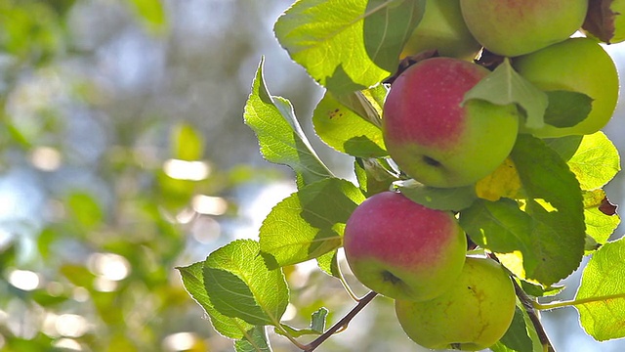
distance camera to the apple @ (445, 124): 65.0 cm.
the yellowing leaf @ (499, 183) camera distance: 67.4 cm.
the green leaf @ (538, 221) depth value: 65.9 cm.
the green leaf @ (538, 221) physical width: 6.4 cm.
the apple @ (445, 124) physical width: 6.8 cm.
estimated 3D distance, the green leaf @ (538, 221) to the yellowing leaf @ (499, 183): 3.1 cm.
